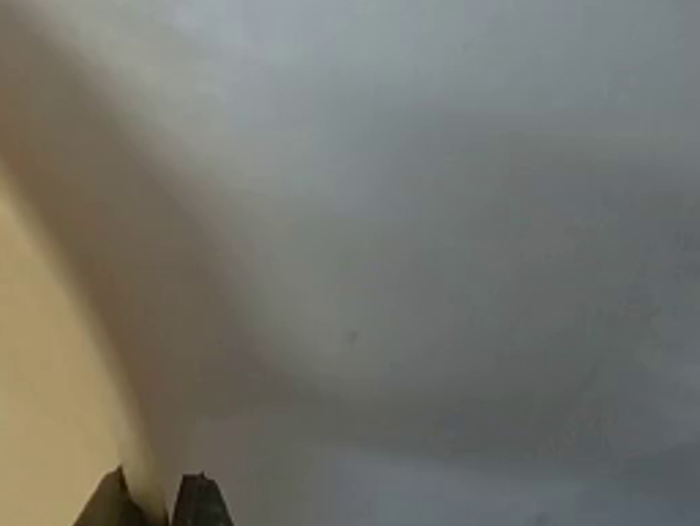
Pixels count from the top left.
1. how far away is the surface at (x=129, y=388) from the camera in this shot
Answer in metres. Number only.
0.158
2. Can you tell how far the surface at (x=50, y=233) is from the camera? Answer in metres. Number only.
0.149
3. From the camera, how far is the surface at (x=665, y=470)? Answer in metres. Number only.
0.157
